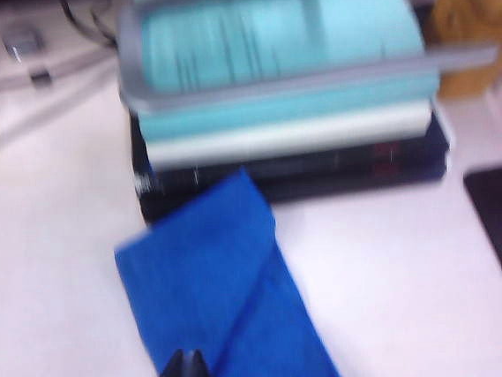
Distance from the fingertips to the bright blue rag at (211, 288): 26.3 centimetres.
